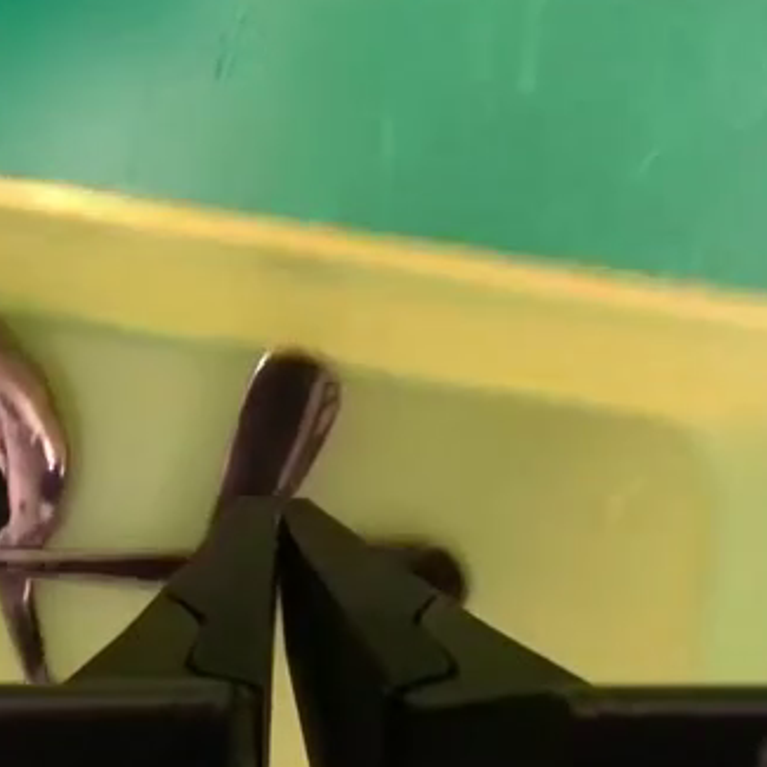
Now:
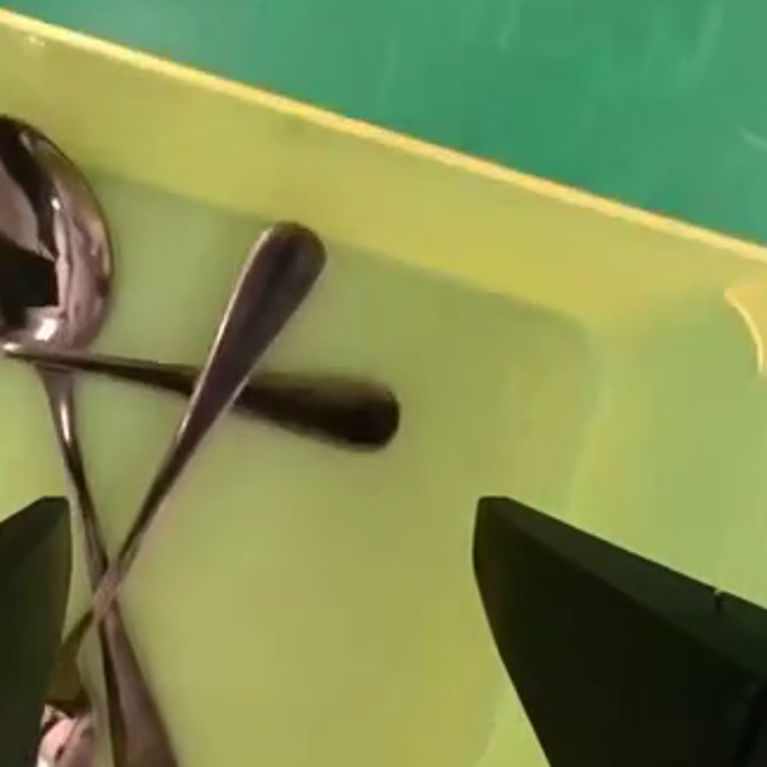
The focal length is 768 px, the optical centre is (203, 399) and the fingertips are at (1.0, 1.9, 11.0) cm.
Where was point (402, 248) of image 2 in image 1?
[438, 364]
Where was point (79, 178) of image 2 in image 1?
[2, 336]
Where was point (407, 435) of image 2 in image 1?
[481, 597]
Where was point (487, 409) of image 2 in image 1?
[582, 546]
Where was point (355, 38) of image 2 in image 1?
[338, 106]
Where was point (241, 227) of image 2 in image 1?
[229, 360]
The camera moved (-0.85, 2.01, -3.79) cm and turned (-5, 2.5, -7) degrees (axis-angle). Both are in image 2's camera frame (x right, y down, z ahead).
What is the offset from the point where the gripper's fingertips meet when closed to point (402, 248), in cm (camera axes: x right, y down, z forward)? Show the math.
Same point in image 1: (438, 364)
Lens distortion: small
With the camera's turn undone = (438, 364) rotated by (5, -2.5, 7) degrees = (410, 324)
Parallax in y = 324 - 248 = 76 px
Pixels from centre = 324 - 399 = -75 px
Depth = (focal length * move down - pixels from centre * move ahead) / parallax = (768 * 2.01 - (-75) * (-3.79)) / 76 = (1543.68 - 284.25) / 76 = 1259.43 / 76 = 16.6 cm
Right of the camera = (x - centre x) * depth / focal length = (402 - 203) * 16.6 / 768 = 4.3 cm
Down from the camera = (y - centre y) * depth / focal length = (248 - 399) * 16.6 / 768 = -3.3 cm
From the fingertips = (right, down, depth) - fingertips = (4.3, -3.3, 16.6) - (1.0, 1.9, 11.0) = (3.3, -5.2, 5.6) cm
Is that point where the fingertips would close? no
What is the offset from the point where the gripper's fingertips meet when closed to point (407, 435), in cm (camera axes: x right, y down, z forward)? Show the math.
Same point in image 1: (481, 597)
Lens distortion: small
With the camera's turn undone = (481, 597) rotated by (5, -2.5, 7) degrees = (417, 554)
Parallax in y = 554 - 435 = 119 px
Pixels from centre = 554 - 399 = 155 px
Depth = (focal length * move down - pixels from centre * move ahead) / parallax = (768 * 2.01 - 155 * (-3.79)) / 119 = (1543.68 - (-587.45)) / 119 = 2131.13 / 119 = 17.9 cm
Right of the camera = (x - centre x) * depth / focal length = (407 - 203) * 17.9 / 768 = 4.8 cm
Down from the camera = (y - centre y) * depth / focal length = (435 - 399) * 17.9 / 768 = 0.8 cm
From the fingertips = (right, down, depth) - fingertips = (4.8, 0.8, 17.9) - (1.0, 1.9, 11.0) = (3.8, -1.1, 6.9) cm
Is that point where the fingertips would close? no
